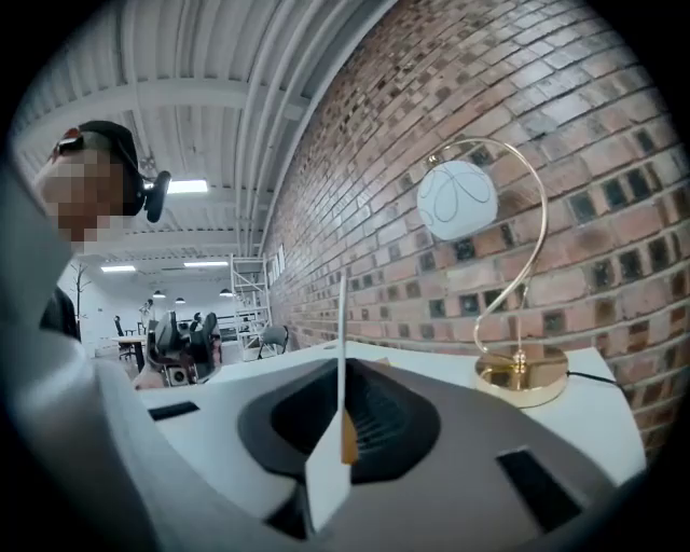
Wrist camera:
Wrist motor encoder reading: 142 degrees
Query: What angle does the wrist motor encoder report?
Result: The wrist motor encoder reports 142 degrees.
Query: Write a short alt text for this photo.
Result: Fisheye view of a white table with a gold lamp beside a brick wall, with a person wearing headgear on the left.
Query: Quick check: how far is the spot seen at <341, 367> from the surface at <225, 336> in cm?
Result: 530.6
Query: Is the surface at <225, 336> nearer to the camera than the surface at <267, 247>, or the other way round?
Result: surface at <267, 247>
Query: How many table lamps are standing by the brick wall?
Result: Just one lamp.
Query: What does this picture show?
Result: It shows a wide-angle view of a large room with a brick wall, a white table holding a gold lamp with a round white shade, part of a grey and black device in front, and a person with a blurred face at the left.
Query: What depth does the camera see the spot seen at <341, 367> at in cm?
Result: 9.6
